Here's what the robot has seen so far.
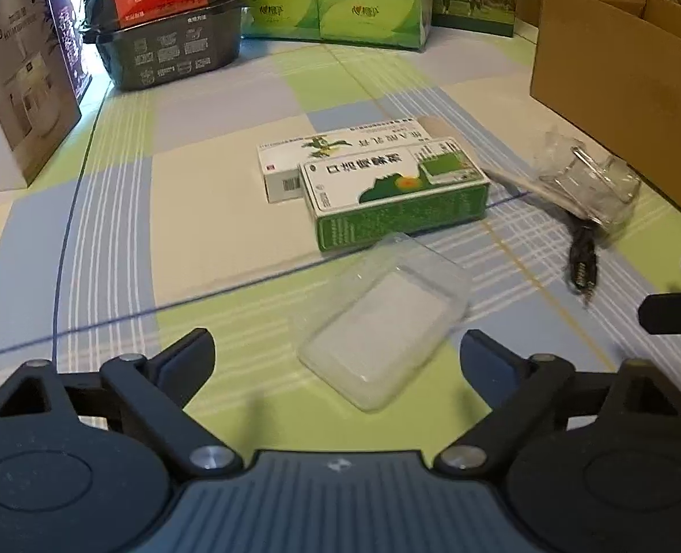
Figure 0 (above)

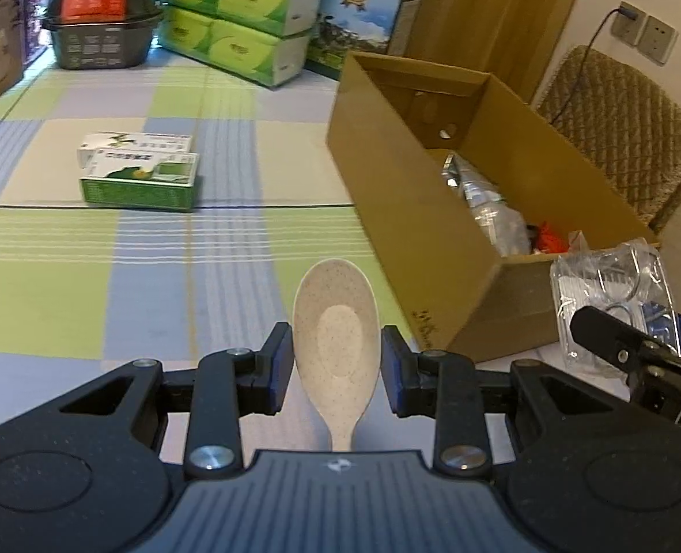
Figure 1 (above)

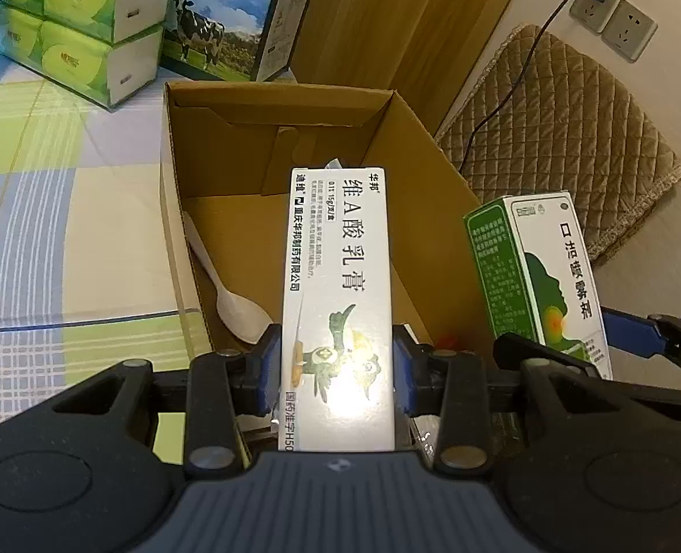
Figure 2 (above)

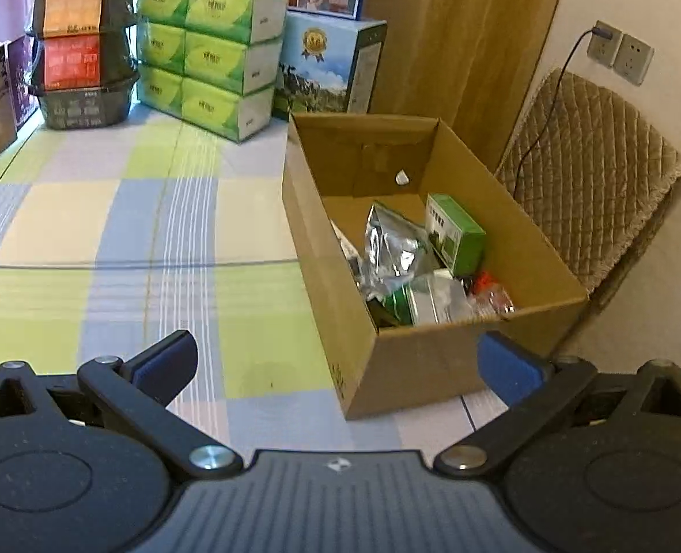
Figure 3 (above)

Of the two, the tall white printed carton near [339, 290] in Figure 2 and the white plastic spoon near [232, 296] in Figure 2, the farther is the white plastic spoon.
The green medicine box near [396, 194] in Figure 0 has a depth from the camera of 9.9 inches.
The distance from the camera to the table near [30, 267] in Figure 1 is 12.0 inches.
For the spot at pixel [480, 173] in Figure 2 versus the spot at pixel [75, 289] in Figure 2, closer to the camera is the spot at pixel [75, 289] in Figure 2.
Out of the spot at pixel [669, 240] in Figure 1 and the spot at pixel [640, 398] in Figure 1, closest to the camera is the spot at pixel [640, 398] in Figure 1.
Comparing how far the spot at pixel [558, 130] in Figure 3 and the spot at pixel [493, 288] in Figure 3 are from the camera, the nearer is the spot at pixel [493, 288] in Figure 3.
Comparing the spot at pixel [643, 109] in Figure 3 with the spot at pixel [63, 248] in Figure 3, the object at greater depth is the spot at pixel [643, 109] in Figure 3.
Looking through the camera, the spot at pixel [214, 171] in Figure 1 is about 17.6 inches away.
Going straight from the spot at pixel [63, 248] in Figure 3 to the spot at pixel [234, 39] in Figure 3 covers 14.9 inches.
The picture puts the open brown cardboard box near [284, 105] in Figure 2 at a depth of 13.2 inches.
